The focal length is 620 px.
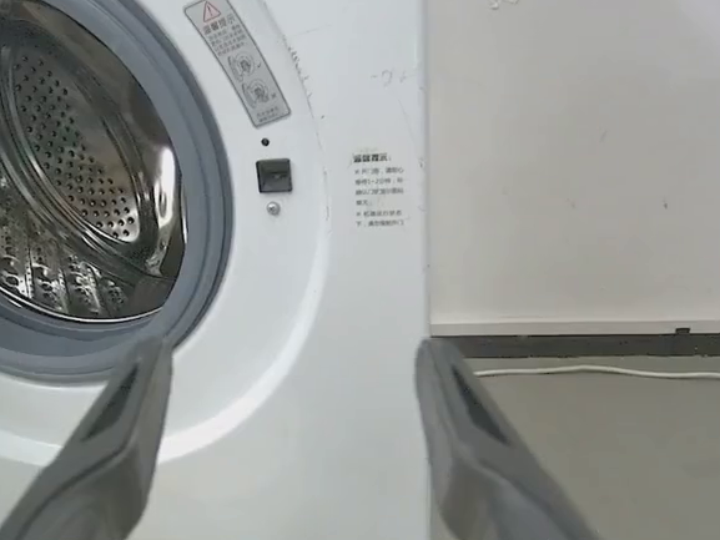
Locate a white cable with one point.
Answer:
[666, 374]

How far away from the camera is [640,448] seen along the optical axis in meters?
0.839

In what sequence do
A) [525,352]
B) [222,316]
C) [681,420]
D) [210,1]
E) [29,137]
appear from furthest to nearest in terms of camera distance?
[525,352], [681,420], [29,137], [222,316], [210,1]

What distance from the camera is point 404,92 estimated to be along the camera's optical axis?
0.355 meters

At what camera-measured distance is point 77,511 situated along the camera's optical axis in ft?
0.227

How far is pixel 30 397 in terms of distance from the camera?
0.498 m

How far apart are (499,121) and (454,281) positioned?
0.246m

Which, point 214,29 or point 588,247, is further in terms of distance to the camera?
point 588,247

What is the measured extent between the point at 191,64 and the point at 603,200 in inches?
27.55

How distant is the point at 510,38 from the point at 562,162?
183mm

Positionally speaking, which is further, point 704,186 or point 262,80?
point 704,186

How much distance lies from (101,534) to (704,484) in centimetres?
86.6

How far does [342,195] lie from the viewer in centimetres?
38.2

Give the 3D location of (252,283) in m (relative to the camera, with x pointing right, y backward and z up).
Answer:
(-0.078, -0.435, -0.009)

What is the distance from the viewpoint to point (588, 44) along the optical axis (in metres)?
0.839

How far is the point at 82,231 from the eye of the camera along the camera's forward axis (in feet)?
2.663

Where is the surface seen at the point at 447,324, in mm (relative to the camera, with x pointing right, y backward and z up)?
(137, -1014, -89)

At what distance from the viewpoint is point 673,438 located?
853 millimetres
